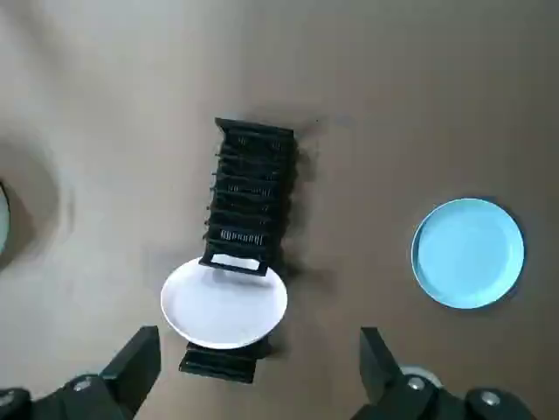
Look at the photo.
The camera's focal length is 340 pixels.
Point (385, 192) lies at roughly 57.1 cm from the camera.
Point (113, 185) is at a depth of 58.4 cm.
Along the camera's viewing axis, point (538, 23) is 54.4 cm out.
